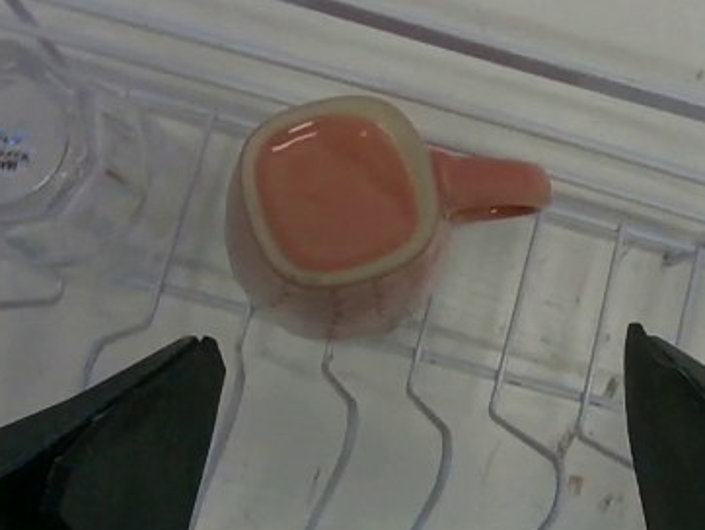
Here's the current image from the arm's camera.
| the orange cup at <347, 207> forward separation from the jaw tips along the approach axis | 1.8 inches |
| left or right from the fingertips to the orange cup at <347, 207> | left |
